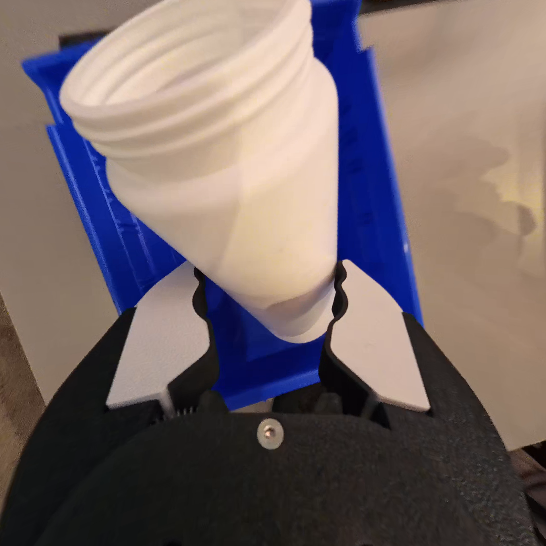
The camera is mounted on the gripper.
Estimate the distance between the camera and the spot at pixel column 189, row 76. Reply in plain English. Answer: Its depth is about 67 millimeters.
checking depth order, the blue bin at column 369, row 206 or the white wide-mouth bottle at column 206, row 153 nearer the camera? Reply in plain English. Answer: the white wide-mouth bottle
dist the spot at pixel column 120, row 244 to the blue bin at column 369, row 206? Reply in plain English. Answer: Around 200 millimeters.
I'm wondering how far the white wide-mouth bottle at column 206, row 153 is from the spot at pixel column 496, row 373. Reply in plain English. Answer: Approximately 448 millimeters.
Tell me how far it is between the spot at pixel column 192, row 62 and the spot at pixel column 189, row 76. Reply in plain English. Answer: approx 4 millimeters
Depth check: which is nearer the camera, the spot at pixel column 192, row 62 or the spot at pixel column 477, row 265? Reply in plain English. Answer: Closer: the spot at pixel column 192, row 62
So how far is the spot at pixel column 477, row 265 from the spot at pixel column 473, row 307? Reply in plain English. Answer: Best guess: 56 millimeters.
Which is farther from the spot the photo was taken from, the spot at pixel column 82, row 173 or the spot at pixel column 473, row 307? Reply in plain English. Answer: The spot at pixel column 473, row 307 sits farther back.
